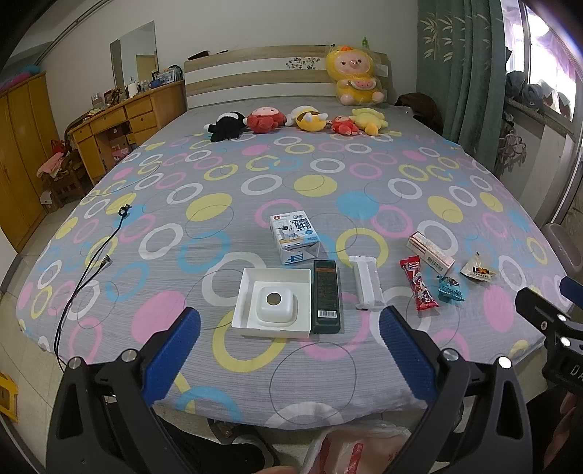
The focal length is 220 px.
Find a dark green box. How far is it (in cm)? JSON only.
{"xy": [327, 296], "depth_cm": 30.0}
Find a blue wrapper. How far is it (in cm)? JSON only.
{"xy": [450, 288], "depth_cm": 28.5}
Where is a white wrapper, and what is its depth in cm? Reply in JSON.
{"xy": [366, 282], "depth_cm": 31.8}
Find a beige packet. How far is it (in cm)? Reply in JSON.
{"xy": [477, 271], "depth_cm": 32.5}
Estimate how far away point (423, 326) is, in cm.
26.7
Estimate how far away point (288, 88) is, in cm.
152.3
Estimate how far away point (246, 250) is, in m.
0.393
